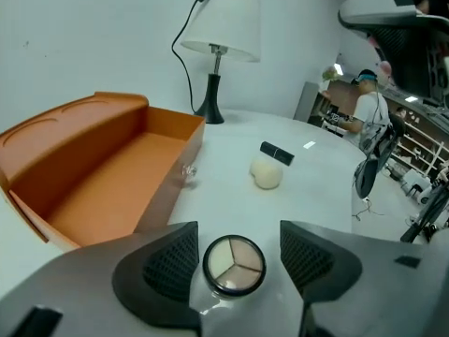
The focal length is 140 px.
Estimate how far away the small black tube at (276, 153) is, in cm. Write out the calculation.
True span ≈ 7.1 cm
Endpoints: (261, 145), (291, 161)
Span in the image = sqrt((291 - 261)^2 + (161 - 145)^2) = 34 px
Depth = focal length * true span / span in the image = 140 * 7.1 / 34 = 29.2 cm
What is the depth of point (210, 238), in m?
0.123
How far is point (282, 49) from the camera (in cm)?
69.2
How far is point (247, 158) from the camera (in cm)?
27.1
